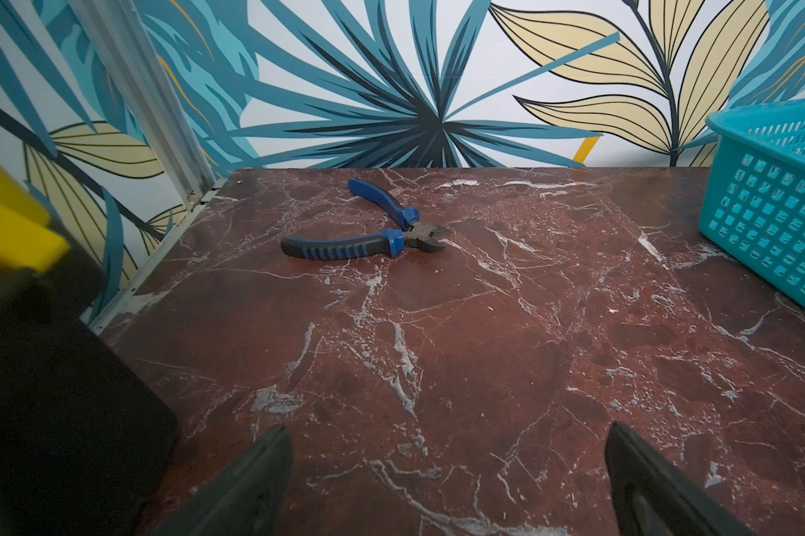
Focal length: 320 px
**Question:** Calculate the end-effector-frame translation, excluding approach, that aligns the gripper with the teal basket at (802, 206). Answer in a sentence.
**Answer:** Depth aside, aligning with the teal basket needs a move of 10.7 inches right and 0.4 inches up.

**Question:** How far forward of the tool tip is the teal basket, along the tool axis? Answer in a sentence.
**Answer:** Along the gripper's pointing direction, the teal basket lies ahead of the fingertips by 6.6 inches.

